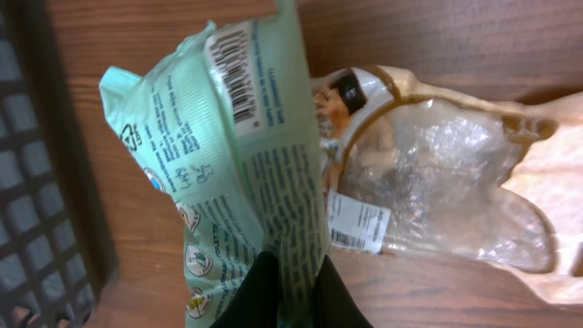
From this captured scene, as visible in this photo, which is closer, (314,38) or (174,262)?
(314,38)

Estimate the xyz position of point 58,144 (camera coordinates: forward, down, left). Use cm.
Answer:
(25.1, -1.8, 20.1)

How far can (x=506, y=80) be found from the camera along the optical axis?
6.86 inches

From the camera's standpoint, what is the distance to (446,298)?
23.8cm

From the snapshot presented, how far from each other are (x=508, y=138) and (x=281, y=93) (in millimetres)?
159

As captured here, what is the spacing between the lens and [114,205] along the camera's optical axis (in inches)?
12.09

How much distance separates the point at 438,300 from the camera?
0.24 meters

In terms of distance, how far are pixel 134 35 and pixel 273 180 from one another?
0.22 meters

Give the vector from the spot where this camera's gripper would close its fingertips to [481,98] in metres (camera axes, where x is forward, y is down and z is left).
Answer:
(0.086, -0.075, -0.117)

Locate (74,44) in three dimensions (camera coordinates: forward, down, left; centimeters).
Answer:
(24.9, -10.3, 18.6)

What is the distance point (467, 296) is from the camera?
0.23 meters

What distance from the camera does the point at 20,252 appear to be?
22.3cm

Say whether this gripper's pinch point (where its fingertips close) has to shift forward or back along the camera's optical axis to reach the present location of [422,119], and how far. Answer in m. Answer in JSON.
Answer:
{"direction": "forward", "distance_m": 0.070}

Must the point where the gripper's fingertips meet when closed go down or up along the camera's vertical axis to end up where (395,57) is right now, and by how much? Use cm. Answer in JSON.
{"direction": "up", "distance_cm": 10.2}

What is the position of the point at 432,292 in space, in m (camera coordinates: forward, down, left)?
(0.239, 0.104, -0.114)

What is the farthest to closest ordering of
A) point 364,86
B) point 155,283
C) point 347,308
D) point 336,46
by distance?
point 155,283 → point 336,46 → point 364,86 → point 347,308

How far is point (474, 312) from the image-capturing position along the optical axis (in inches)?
9.26

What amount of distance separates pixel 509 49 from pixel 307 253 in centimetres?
17.7

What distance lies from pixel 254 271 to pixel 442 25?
177 millimetres

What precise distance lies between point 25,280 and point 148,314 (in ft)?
0.54

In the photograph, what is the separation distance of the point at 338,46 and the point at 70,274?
0.30 meters

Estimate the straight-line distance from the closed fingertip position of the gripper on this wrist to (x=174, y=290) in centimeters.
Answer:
28.9

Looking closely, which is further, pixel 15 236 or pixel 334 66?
pixel 15 236

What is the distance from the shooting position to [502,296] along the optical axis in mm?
224

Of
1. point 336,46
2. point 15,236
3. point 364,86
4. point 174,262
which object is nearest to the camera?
point 364,86

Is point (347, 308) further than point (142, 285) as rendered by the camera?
No

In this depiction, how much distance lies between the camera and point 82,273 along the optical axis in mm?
282
